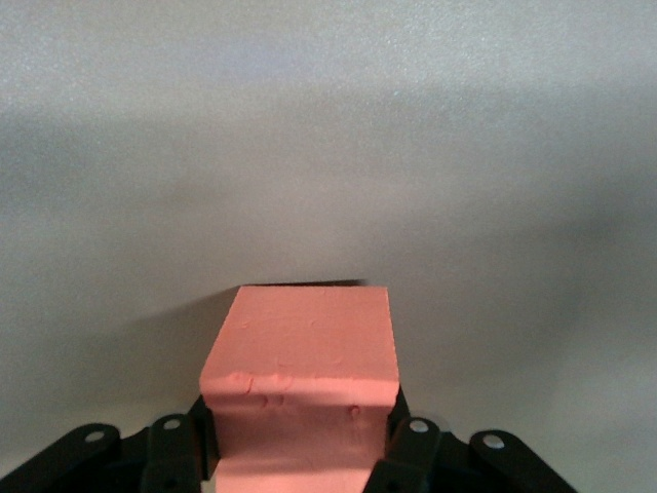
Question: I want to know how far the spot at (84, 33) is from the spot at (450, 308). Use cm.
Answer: 18.2 cm

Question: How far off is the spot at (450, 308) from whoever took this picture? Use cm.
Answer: 19.3 cm

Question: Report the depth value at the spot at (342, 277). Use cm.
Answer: 17.7 cm

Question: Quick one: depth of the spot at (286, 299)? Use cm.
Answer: 16.1 cm

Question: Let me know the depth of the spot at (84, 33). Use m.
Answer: 0.130 m

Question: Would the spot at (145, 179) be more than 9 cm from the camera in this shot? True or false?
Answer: true

